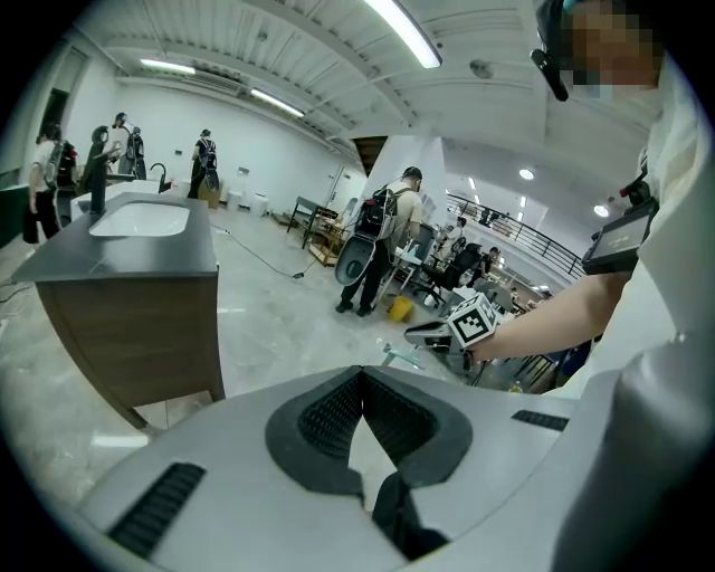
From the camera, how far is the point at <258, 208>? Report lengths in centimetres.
376.8
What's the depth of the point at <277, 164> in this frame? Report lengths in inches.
146.5
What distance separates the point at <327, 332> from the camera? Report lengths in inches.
55.0
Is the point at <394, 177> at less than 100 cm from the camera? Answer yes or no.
No
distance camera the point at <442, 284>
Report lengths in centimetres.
235.4
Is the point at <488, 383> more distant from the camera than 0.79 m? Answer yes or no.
Yes
